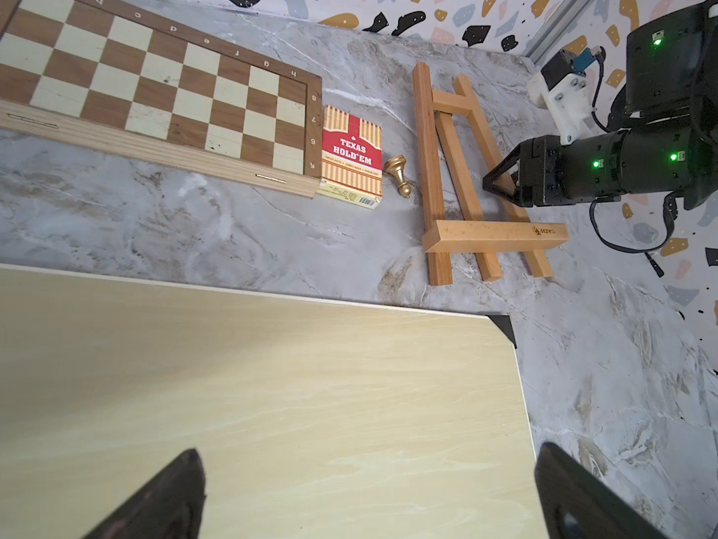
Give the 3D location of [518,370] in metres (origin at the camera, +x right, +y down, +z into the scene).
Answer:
(0.166, 0.099, 0.336)

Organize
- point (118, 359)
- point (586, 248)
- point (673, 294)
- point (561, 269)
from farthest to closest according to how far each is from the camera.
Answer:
point (673, 294)
point (586, 248)
point (561, 269)
point (118, 359)

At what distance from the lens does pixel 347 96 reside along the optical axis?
39.9 centimetres

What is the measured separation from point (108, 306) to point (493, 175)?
0.398m

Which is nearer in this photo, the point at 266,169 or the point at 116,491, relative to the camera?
the point at 116,491

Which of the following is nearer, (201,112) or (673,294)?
(201,112)

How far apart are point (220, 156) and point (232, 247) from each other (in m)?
0.067

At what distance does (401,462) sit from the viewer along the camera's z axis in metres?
0.256

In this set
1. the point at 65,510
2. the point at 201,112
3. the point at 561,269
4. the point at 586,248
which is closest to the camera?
the point at 65,510

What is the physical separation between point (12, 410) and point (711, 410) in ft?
2.514

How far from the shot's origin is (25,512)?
17.4 cm

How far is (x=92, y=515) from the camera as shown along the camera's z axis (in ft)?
0.598

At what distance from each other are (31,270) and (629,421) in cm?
57.8

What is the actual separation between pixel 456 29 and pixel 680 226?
1.563ft

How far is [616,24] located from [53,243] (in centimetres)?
80.6

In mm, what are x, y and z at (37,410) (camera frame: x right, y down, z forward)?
(-178, 73, 190)

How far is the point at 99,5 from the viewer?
10.71 inches

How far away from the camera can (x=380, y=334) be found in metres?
0.292

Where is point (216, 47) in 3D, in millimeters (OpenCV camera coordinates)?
(-126, -184, 304)

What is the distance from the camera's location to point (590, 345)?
404 mm

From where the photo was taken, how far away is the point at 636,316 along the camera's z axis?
1.537 ft

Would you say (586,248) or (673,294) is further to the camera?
(673,294)

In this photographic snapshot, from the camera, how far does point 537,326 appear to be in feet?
1.240
